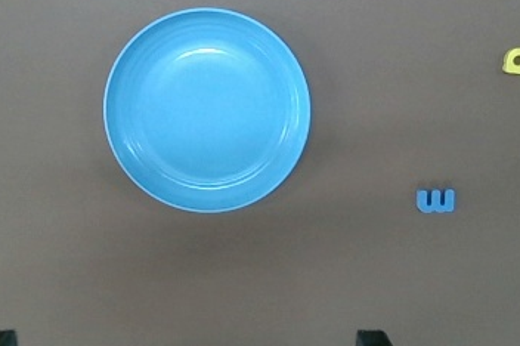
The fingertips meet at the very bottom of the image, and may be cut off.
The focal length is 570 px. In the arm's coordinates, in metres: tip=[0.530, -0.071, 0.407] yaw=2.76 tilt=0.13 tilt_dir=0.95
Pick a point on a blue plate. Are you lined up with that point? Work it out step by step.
Blue plate: pixel (209, 108)
Spot straight below the gripper: (226, 101)
Gap right in the image ≈ -0.018 m
Gap up in the image ≈ -0.007 m
Image right, in the arm's axes = (cos(yaw), sin(yaw)) = (cos(2.76), sin(2.76)) = (-0.928, 0.372)
Image up, in the arm's axes = (-sin(yaw), cos(yaw)) = (-0.372, -0.928)
Move = gap right × image right + gap up × image up = -0.018 × (-0.928, 0.372) + (-0.007) × (-0.372, -0.928) = (0.019, 0.000) m
Target = tip + move = (0.530, -0.071) + (0.019, 0.000) = (0.549, -0.071) m
Length of the move = √(0.019² + 0.000²) = 0.019 m
Lined up (within 0.02 m)? 0.019 < 0.02, so yes
